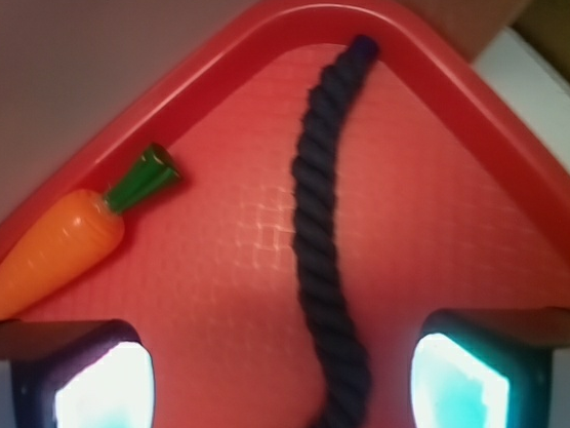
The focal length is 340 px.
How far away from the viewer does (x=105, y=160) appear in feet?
0.421

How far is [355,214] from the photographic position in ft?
0.462

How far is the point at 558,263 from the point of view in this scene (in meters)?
0.136

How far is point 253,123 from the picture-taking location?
0.145 meters

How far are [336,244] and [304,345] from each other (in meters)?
0.043

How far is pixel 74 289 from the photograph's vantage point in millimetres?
141

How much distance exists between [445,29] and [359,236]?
0.087 m

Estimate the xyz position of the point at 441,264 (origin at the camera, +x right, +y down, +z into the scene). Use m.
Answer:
(0.063, 0.020, 0.138)

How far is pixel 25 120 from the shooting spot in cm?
10.5

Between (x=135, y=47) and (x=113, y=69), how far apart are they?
0.036 feet

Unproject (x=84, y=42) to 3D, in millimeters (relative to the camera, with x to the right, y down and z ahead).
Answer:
(-63, -54, 100)

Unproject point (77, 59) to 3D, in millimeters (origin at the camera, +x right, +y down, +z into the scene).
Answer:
(-66, -50, 102)

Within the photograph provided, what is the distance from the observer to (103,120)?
12.7 centimetres

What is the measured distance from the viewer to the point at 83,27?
0.314 ft

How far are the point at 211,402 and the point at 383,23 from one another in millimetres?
167

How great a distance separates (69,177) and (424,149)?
14.5cm

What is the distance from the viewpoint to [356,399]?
0.420 ft

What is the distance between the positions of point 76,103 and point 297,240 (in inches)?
3.80
